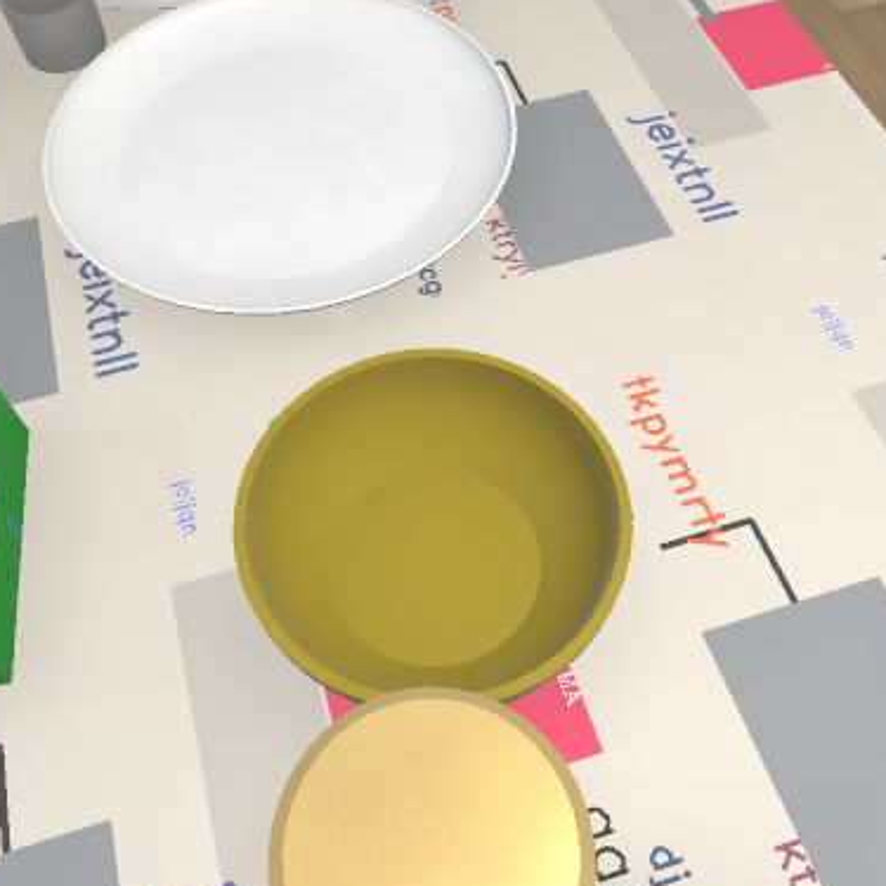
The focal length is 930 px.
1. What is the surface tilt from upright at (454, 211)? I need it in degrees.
70
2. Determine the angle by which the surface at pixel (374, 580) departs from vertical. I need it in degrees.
90
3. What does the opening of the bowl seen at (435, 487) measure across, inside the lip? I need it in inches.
5.0
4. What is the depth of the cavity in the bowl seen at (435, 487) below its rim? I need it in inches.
1.8
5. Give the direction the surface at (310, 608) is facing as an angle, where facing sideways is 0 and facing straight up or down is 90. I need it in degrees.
44
